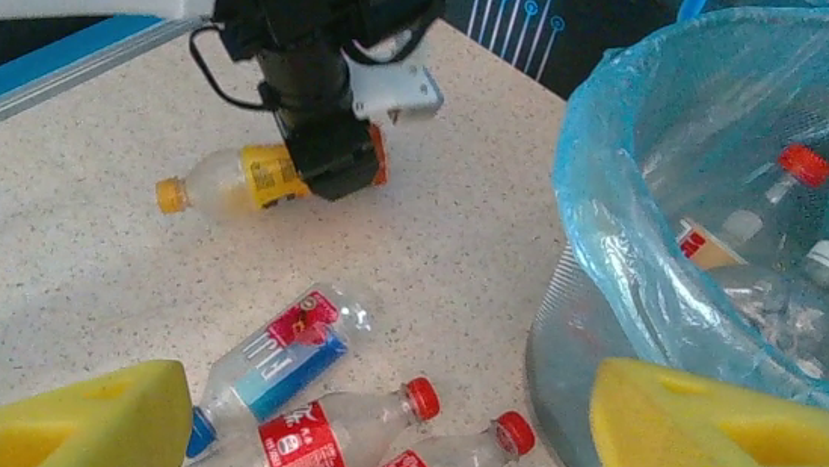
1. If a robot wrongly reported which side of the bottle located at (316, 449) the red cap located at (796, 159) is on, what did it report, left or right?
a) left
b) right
a
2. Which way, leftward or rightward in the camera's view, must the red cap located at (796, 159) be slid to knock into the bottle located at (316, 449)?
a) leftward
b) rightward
a
